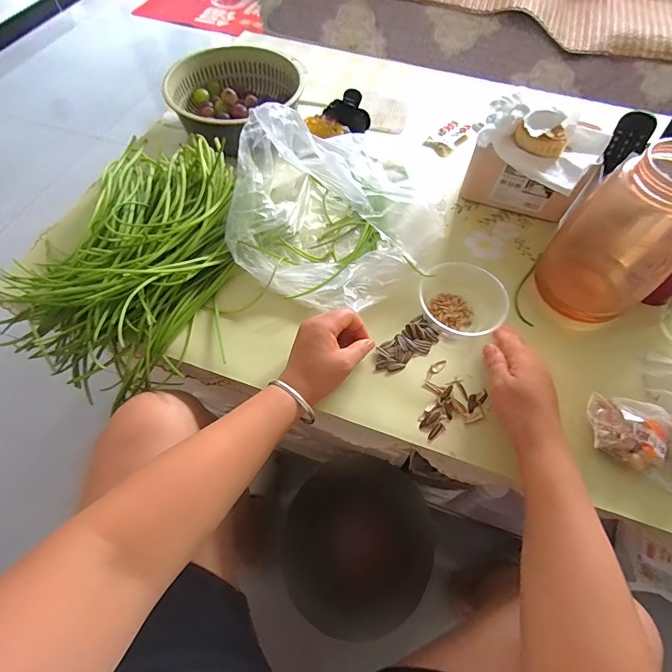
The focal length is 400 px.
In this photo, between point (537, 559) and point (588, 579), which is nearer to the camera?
point (588, 579)

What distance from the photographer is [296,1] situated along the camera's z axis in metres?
1.22

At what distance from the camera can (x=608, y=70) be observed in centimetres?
106.7

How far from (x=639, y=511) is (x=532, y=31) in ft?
4.00

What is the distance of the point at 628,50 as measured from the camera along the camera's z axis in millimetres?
1043

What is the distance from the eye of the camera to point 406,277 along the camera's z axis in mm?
536

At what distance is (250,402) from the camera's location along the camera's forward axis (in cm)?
40.0

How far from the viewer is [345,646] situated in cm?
70.5

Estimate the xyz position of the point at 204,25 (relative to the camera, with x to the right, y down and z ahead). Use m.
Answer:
(-0.697, -1.648, 2.097)

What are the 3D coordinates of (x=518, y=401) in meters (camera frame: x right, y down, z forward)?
(0.181, 0.065, 0.393)

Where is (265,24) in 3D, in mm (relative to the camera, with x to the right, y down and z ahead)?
(-229, -1010, 1283)

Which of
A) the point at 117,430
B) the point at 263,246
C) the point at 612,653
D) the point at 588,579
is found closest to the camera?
the point at 612,653

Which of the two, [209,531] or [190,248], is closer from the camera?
[209,531]

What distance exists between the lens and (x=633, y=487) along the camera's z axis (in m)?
0.41

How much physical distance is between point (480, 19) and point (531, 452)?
1208mm

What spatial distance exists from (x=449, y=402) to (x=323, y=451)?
32.2 cm

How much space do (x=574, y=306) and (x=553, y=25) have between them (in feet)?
3.34

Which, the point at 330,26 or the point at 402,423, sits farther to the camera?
the point at 330,26

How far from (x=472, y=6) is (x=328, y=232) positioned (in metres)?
0.99

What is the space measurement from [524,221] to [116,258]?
576 mm

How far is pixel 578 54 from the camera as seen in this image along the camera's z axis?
1076mm

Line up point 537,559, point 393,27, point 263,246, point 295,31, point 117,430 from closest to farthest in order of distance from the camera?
point 537,559
point 117,430
point 263,246
point 393,27
point 295,31

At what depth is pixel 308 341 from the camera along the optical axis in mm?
423
